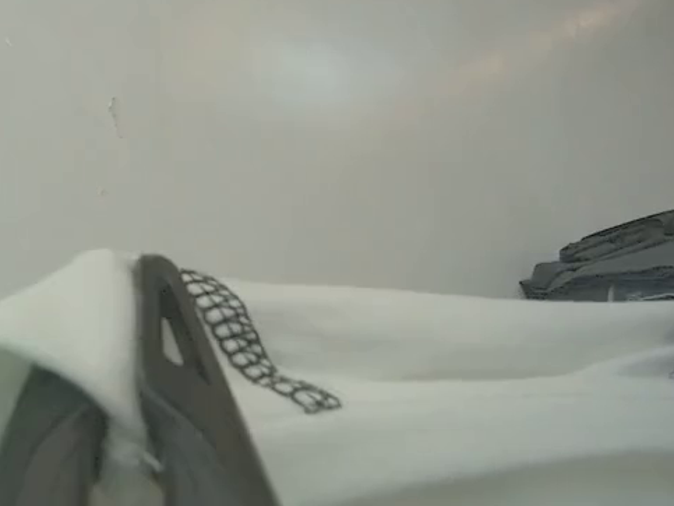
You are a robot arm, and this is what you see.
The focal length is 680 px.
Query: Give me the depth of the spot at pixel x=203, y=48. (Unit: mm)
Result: Approximately 819 millimeters
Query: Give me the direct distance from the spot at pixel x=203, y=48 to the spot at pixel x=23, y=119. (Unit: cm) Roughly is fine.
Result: Approximately 27 centimeters
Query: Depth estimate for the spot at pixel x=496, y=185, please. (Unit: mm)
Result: Approximately 1203 millimeters
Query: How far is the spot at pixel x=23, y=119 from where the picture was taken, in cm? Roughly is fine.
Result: Approximately 62 centimeters
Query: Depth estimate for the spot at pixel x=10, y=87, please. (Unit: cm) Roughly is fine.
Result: Approximately 62 centimeters
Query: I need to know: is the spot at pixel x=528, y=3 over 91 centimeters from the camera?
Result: Yes
